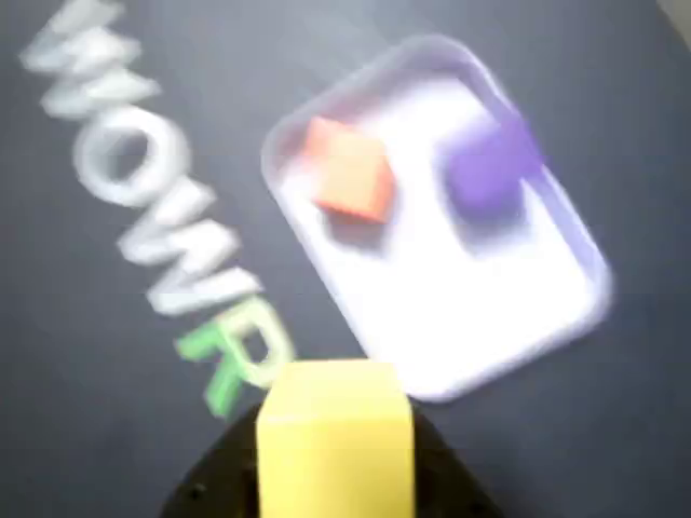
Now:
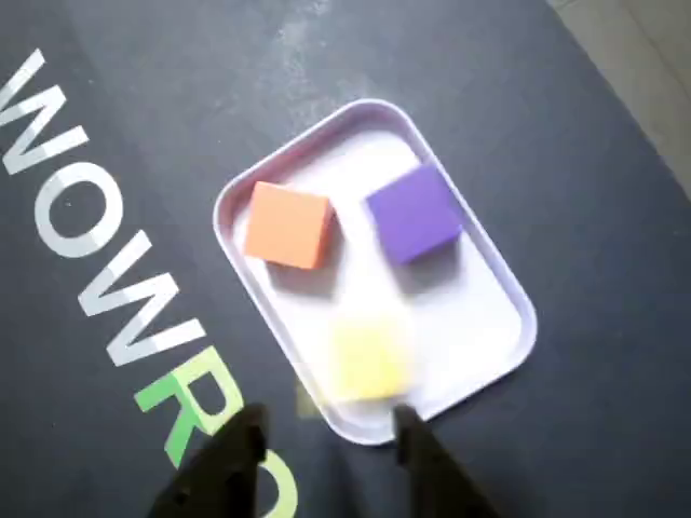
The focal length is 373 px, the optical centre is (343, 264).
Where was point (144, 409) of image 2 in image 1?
[184, 356]
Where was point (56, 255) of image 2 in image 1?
[97, 200]
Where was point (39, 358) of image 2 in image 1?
[75, 303]
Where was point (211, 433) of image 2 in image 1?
[253, 385]
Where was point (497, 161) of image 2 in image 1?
[571, 109]
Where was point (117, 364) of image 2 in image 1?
[157, 310]
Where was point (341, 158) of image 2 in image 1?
[402, 100]
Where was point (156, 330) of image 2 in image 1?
[198, 278]
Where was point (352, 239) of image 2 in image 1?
[410, 188]
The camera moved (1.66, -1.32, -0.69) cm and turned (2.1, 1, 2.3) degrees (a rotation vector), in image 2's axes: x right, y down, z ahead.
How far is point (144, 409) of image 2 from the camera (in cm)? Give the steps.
In image 1: (184, 356)
Lens distortion: small
Without the rotation = (184, 356) rotated by (-2.1, -1, -2.3) degrees = (179, 378)
Parallax in x = 179 - 144 = 35 px
Pixels from centre = 179 - 343 = -164 px
Depth = (focal length * move right - pixels from centre * move ahead) / parallax = (373 * 1.66 - (-164) * (-0.69)) / 35 = (619.18 - 113.16) / 35 = 506.02 / 35 = 14.5 cm
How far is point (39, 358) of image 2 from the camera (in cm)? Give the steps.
In image 1: (75, 303)
Lens distortion: small
Without the rotation = (75, 303) rotated by (-2.1, -1, -2.3) degrees = (66, 329)
Parallax in y = 329 - 358 = -29 px
Pixels from centre = 329 - 264 = 65 px
Depth = (focal length * move down - pixels from centre * move ahead) / parallax = (373 * (-1.32) - 65 * (-0.69)) / (-29) = (-492.36 - (-44.85)) / (-29) = -447.51 / (-29) = 15.4 cm
